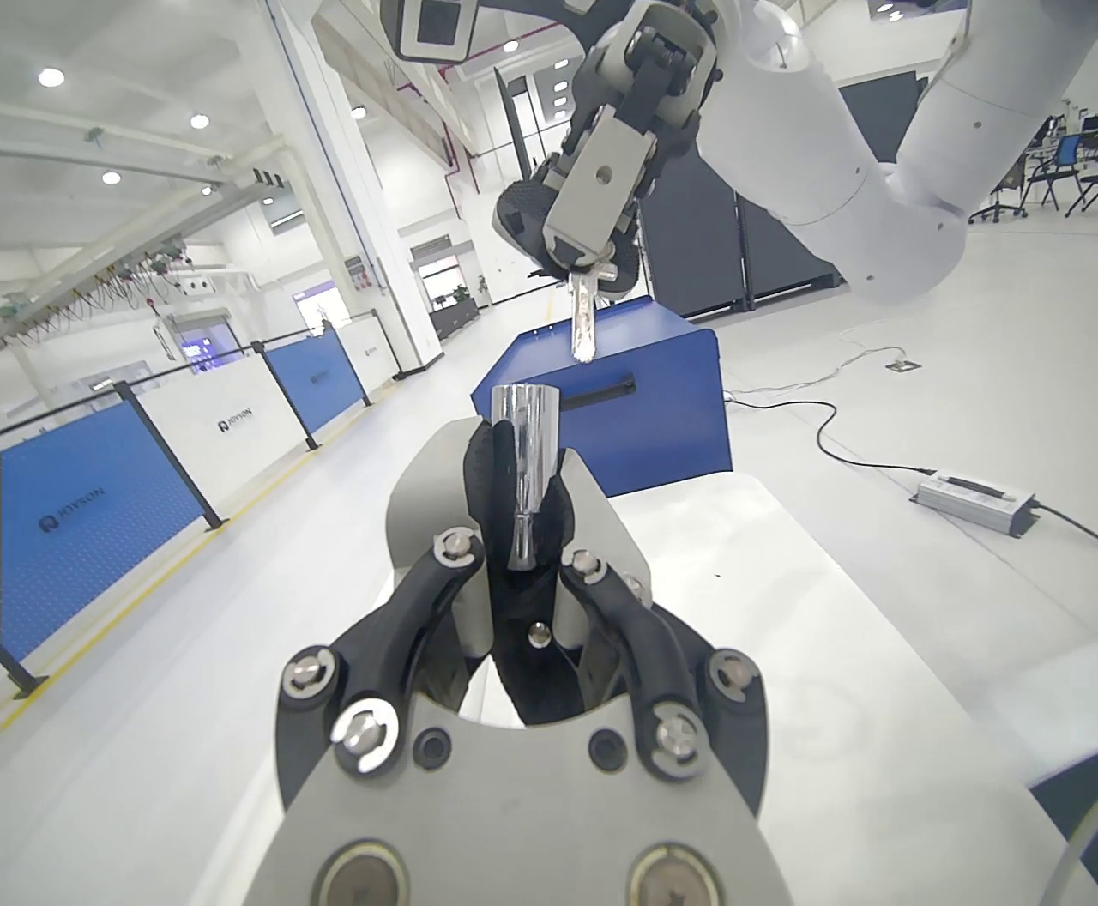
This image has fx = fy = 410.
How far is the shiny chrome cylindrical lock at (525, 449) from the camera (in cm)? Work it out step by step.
Physical size ≈ 5.0 cm
Endpoints: (525, 384), (525, 570)
Size in the image = 570 - 384 = 186 px
Distance = focal length · physical size / size in the image = 410 · 5.0 / 186 = 11.0 cm
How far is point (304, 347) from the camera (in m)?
4.502
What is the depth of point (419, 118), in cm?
623.4
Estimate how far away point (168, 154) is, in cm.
427.9
